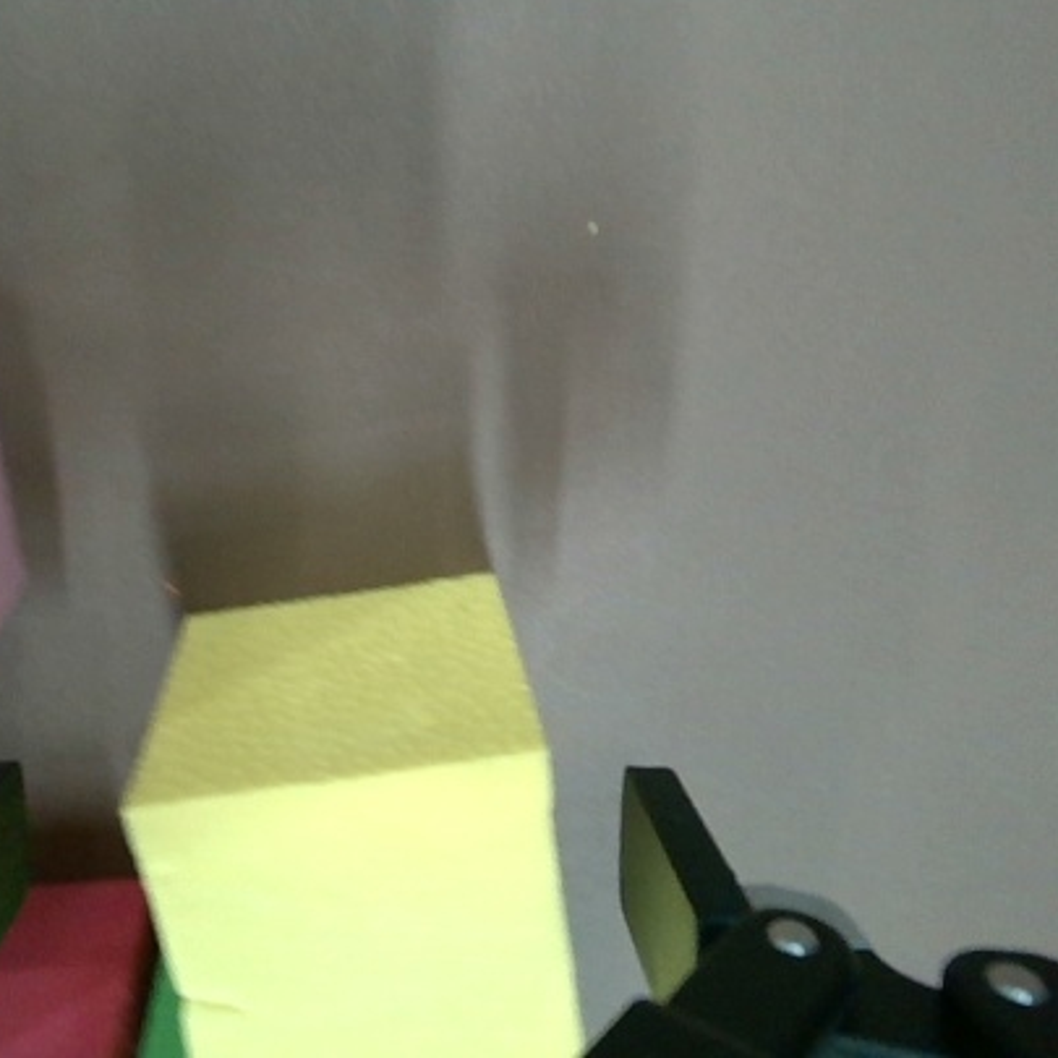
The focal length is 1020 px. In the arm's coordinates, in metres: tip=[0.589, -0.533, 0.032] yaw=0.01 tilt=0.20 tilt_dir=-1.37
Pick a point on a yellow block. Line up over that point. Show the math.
Yellow block: at (340, 798)
Where the gripper would land: (323, 825)
Error right in the image ≈ 0.004 m
Error up in the image ≈ 0.024 m
Image right, in the arm's axes = (cos(yaw), sin(yaw)) = (cos(0.01), sin(0.01)) = (1.000, 0.010)
Image up, in the arm's axes = (-sin(yaw), cos(yaw)) = (-0.010, 1.000)
Move = error right × image right + error up × image up = 0.004 × (1.000, 0.010) + 0.024 × (-0.010, 1.000) = (0.004, 0.024) m
Goal = tip + move = (0.589, -0.533) + (0.004, 0.024) = (0.593, -0.509) m
Distance to move = √(0.004² + 0.024²) = 0.024 m
Lined up already (within 0.02 m)? 0.024 ≥ 0.02, so no
